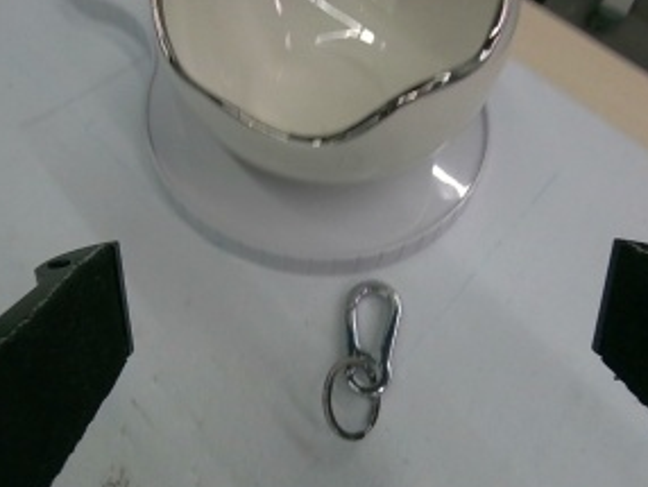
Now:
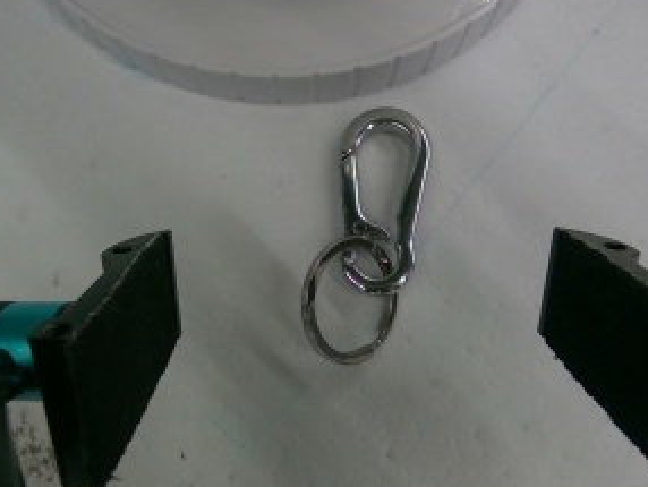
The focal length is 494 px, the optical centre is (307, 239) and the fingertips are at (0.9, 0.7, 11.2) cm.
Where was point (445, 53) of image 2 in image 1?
[409, 251]
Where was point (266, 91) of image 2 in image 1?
[303, 267]
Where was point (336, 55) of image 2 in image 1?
[345, 249]
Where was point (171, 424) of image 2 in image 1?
[223, 483]
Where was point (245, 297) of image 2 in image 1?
[280, 396]
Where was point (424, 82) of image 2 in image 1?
[398, 266]
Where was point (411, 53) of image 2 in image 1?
[389, 251]
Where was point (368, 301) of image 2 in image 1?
[361, 401]
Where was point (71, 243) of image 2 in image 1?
[171, 352]
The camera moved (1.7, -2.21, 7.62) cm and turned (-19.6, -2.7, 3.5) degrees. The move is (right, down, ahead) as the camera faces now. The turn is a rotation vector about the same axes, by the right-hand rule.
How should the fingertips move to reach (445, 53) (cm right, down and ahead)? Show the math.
Match in image 1: (409, 251)
Lens distortion: small
With the camera's turn undone = (409, 251) rotated by (19.6, 2.7, -3.5) degrees = (435, 68)
Shift in y = 68 - 53 = 15 px
Pixels from centre = 68 - 239 = -171 px
Depth = (focal length * move down - pixels from centre * move ahead) / shift = (494 * (-2.21) - (-171) * 7.62) / 15 = (-1091.74 - (-1303.02)) / 15 = 211.28 / 15 = 14.1 cm
Right of the camera = (x - centre x) * depth / focal length = (445 - 307) * 14.1 / 494 = 3.9 cm
Down from the camera = (y - centre y) * depth / focal length = (53 - 239) * 14.1 / 494 = -5.3 cm
From the fingertips = (right, down, depth) - fingertips = (3.9, -5.3, 14.1) - (0.9, 0.7, 11.2) = (3.0, -6.0, 2.9) cm
Would closing now pinch that exact spot? no
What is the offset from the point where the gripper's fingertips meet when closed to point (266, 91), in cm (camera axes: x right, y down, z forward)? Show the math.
Match in image 1: (303, 267)
Lens distortion: small
With the camera's turn undone = (303, 267) rotated by (19.6, 2.7, -3.5) degrees = (323, 94)
Shift in x = 323 - 266 = 57 px
Pixels from centre = 323 - 307 = 16 px
Depth = (focal length * move right - pixels from centre * move ahead) / shift = (494 * 1.7 - 16 * 7.62) / 57 = (839.8 - 121.92) / 57 = 717.88 / 57 = 12.6 cm
Right of the camera = (x - centre x) * depth / focal length = (266 - 307) * 12.6 / 494 = -1.0 cm
Down from the camera = (y - centre y) * depth / focal length = (91 - 239) * 12.6 / 494 = -3.8 cm
From the fingertips = (right, down, depth) - fingertips = (-1.0, -3.8, 12.6) - (0.9, 0.7, 11.2) = (-1.9, -4.5, 1.4) cm
Would closing now pinch that exact spot? no
